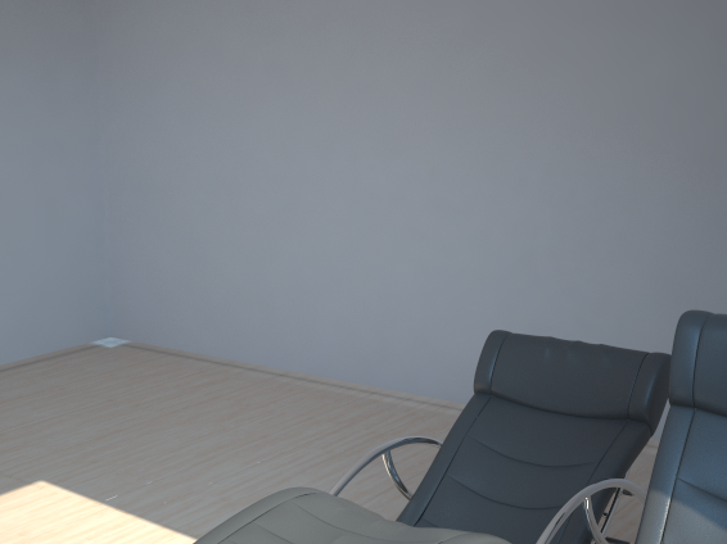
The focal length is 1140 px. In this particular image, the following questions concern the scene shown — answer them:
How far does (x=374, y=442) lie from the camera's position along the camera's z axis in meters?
6.20

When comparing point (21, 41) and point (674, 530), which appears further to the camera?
point (21, 41)

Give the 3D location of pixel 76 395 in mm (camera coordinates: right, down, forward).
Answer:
(-1802, 778, 7064)

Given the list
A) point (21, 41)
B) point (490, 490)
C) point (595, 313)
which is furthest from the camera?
point (21, 41)

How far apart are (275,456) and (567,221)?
2.02 m

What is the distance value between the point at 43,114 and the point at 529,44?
11.3 feet

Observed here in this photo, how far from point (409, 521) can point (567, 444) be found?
646mm

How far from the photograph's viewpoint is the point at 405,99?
22.0 feet

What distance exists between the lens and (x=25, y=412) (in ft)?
22.0

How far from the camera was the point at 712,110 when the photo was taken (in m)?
5.72

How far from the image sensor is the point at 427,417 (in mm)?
6643

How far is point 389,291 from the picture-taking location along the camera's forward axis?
6966 mm

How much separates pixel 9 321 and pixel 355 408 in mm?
2564

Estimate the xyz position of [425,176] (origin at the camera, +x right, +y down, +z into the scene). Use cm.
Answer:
(36, -56, 670)

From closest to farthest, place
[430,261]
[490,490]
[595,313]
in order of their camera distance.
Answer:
[490,490] → [595,313] → [430,261]

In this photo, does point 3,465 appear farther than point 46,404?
No

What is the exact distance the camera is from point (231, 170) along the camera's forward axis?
755 cm

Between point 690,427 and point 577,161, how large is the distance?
292 cm

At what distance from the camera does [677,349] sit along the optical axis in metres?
3.47

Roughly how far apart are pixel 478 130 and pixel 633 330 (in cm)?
140

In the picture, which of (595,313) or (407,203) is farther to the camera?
(407,203)

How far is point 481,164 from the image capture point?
6.49 metres

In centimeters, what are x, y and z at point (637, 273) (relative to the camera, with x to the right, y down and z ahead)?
(144, 1, 605)
